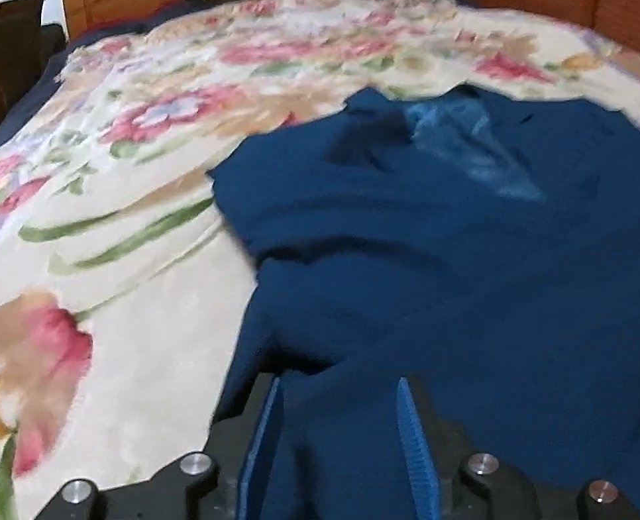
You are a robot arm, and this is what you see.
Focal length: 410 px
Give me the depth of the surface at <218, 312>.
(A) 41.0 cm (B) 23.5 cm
B
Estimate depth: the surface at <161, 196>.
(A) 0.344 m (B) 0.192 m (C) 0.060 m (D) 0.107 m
A
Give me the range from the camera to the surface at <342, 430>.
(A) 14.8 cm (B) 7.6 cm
A
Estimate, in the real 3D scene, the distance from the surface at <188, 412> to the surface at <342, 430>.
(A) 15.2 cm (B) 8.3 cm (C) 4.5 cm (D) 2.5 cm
B
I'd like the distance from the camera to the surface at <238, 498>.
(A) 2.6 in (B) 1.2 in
A
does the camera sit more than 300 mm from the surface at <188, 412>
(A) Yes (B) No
B
